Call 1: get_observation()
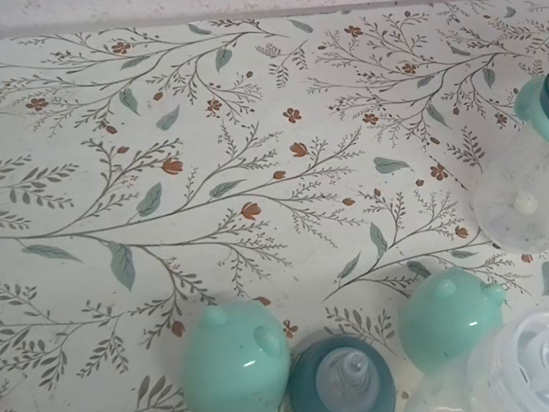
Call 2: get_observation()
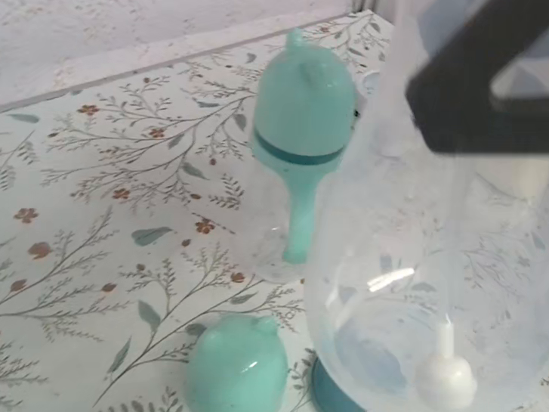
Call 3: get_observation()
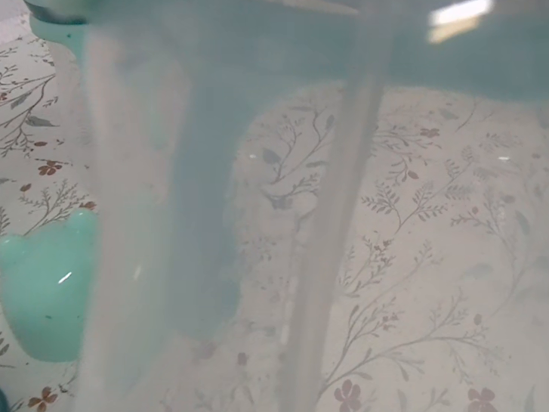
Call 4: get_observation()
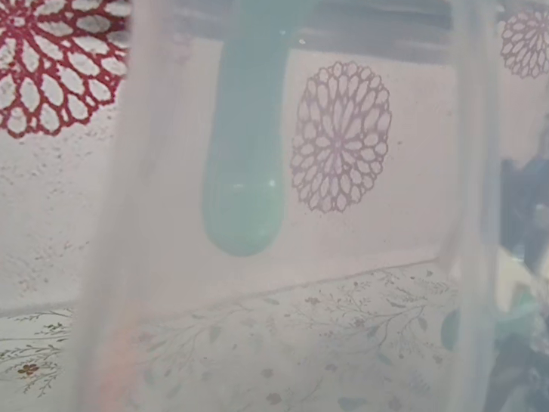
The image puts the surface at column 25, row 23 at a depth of 513 millimetres.
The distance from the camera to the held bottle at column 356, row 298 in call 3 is 304 millimetres.
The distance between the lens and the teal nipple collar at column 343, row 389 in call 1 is 293 millimetres.
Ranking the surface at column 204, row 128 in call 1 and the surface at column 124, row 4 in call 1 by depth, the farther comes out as the surface at column 124, row 4 in call 1.
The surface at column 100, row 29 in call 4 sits 533 millimetres from the camera.
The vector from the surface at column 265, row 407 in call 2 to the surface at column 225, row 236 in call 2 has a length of 166 millimetres.
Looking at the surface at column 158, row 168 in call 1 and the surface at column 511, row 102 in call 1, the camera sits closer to the surface at column 158, row 168 in call 1.
